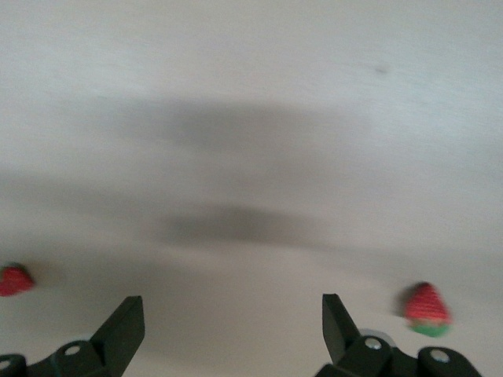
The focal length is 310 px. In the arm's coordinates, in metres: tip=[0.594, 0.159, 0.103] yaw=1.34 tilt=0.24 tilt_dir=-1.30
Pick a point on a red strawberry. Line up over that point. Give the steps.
Red strawberry: pixel (16, 282)
Spot straight below the gripper: (265, 230)
Offset right in the image ≈ -0.265 m
Offset up in the image ≈ -0.070 m
Image right, in the arm's axes = (cos(yaw), sin(yaw)) = (cos(1.34), sin(1.34)) = (0.229, 0.973)
Image up, in the arm's axes = (-sin(yaw), cos(yaw)) = (-0.973, 0.229)
Move = offset right × image right + offset up × image up = -0.265 × (0.229, 0.973) + (-0.070) × (-0.973, 0.229) = (0.007, -0.274) m
Target = tip + move = (0.594, 0.159) + (0.007, -0.274) = (0.601, -0.115) m
Distance to move = √(0.007² + (-0.274)²) = 0.274 m
Lined up to begin with (within 0.02 m)? 0.274 ≥ 0.02, so no
